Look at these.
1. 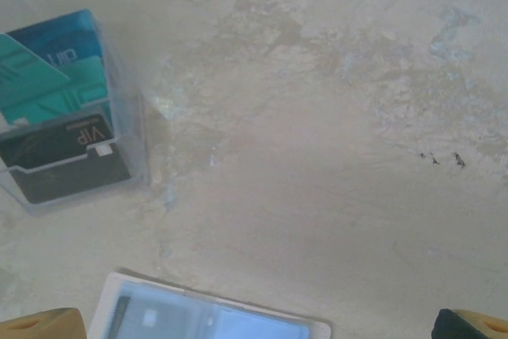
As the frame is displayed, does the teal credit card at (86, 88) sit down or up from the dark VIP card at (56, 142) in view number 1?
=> up
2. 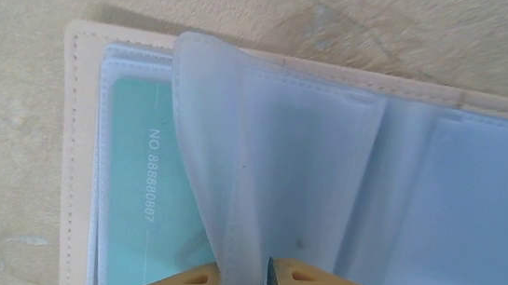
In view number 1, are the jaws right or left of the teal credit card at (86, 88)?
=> right
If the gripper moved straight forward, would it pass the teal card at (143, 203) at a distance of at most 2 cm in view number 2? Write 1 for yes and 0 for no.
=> 0
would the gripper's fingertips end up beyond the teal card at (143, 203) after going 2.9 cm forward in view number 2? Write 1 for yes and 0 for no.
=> 1
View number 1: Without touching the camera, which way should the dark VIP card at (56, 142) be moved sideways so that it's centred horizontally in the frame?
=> right
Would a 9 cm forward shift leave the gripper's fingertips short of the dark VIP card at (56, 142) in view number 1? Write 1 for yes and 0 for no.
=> 1
